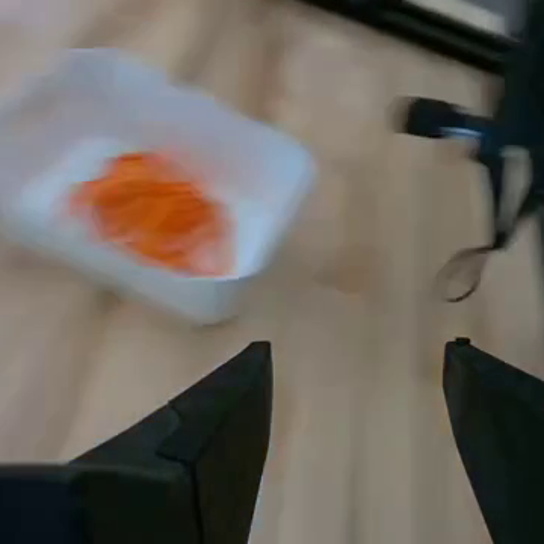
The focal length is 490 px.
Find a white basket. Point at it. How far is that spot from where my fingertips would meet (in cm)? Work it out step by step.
Where the fingertips would meet: pixel (360, 362), depth ≈ 11.0 cm
White basket: pixel (102, 108), depth ≈ 39.0 cm
Ahead = object depth − fingertip depth = 39.0 − 11.0 = 28.0 cm
Right of the fingertips ≈ -18.1 cm
Down from the fingertips ≈ -15.5 cm
Total distance = √(ahead² + right² + down²) = √(28.0² + (-18.1)² + (-15.5)²) = 36.8 cm
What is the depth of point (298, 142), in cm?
49.2
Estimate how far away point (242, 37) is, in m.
0.558
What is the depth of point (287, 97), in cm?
52.5
